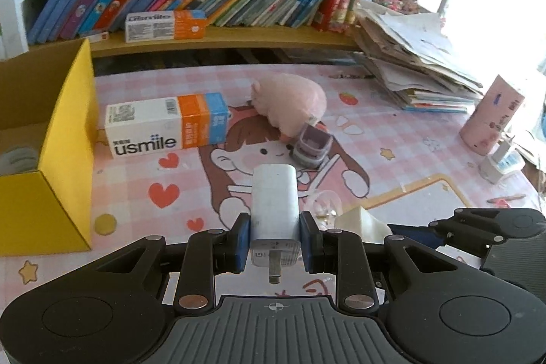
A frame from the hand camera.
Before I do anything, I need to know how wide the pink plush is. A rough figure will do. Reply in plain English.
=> The pink plush has a width of 77 mm.
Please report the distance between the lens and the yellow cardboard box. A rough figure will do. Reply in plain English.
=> The camera's distance to the yellow cardboard box comes out to 282 mm.
